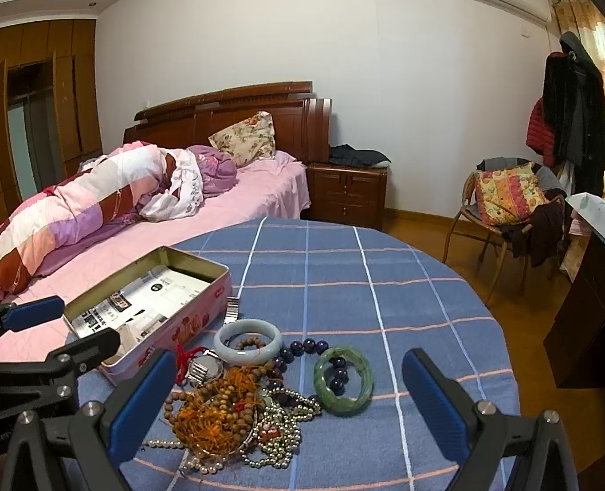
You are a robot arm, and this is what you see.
Query: Checking: how far is the spot at 113,245 from my camera right now in inches? Use a full sentence.
Result: Relative to the camera, the spot at 113,245 sits at a depth of 32.1in.
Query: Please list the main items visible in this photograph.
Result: The photograph shows a bed, a bedside cabinet, a chair, hanging clothes, and a cloth-covered table with an open tin, bangles and beads.
Query: Is the distance from the camera to the metal watch at 205,368 smaller than the distance from the camera to the chair at 468,189?
Result: yes
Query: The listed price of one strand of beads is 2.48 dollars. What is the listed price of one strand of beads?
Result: 2.48 dollars
Query: Compute the depth of the open pink tin at 189,325 in camera coordinates. Measure in inches. Use a full sentence.
Result: Along the camera's viewing axis, the open pink tin at 189,325 is 10.8in out.
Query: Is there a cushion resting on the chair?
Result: Yes, there is.
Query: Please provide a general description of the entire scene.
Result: The scene is a bedroom in which a table with a checked blue cloth stands in the foreground, holding an open tin and a pile of beaded jewellery. Behind it is a bed with pink bedding and a dark wooden headboard, beside a small wooden cabinet. A chair with a colourful cushion and some hanging garments are on the right.
